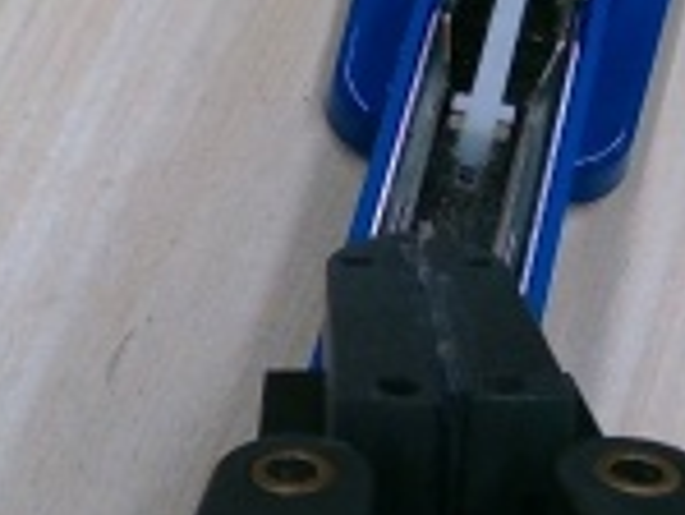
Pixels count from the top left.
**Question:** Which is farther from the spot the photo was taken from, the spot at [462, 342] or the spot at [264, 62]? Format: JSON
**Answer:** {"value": "spot at [264, 62]"}

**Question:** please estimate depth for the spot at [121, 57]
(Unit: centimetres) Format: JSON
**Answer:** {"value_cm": 17.2}

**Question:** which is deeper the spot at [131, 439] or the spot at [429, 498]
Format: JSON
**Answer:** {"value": "spot at [131, 439]"}

